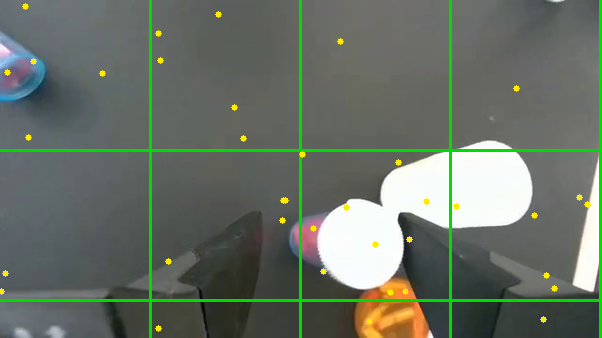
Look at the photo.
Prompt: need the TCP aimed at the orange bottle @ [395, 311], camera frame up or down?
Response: down

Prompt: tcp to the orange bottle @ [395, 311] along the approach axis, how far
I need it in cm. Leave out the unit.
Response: 1.8

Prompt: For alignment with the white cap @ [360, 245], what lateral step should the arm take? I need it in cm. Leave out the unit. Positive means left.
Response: -0.8

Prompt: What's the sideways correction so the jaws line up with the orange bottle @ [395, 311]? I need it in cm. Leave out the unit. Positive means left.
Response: -3.4

